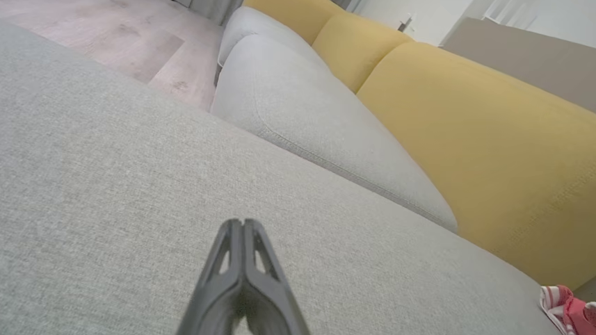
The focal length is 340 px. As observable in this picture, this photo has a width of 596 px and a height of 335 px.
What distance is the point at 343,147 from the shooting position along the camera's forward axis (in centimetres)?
70.7

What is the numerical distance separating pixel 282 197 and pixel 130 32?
1.793 m

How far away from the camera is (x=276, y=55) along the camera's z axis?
116.9cm

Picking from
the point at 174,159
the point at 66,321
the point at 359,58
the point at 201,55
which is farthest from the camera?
the point at 201,55

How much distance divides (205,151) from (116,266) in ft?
0.524

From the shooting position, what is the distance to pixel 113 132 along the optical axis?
0.246m

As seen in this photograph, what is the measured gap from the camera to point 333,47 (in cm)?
226.4

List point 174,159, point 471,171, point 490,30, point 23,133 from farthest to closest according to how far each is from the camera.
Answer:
point 490,30, point 471,171, point 174,159, point 23,133

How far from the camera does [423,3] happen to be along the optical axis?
2227 mm

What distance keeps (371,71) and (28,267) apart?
1.757 metres

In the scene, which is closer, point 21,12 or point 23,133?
point 23,133

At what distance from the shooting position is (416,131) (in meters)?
1.199

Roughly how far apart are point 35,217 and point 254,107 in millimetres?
568

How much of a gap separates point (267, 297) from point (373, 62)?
1.778 m

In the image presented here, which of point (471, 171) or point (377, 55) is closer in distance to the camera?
point (471, 171)

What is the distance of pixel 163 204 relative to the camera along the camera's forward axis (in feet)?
0.687

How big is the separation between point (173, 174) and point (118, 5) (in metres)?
2.250

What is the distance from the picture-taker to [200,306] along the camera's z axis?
0.066 meters

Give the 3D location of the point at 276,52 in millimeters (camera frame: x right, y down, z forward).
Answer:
(-78, -395, 1220)

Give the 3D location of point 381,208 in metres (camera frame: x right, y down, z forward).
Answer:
(0.101, 0.052, 0.439)

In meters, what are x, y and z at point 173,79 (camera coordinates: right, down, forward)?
(-0.555, -0.396, 1.498)

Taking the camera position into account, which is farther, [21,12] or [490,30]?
[490,30]

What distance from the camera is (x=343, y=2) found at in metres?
3.466
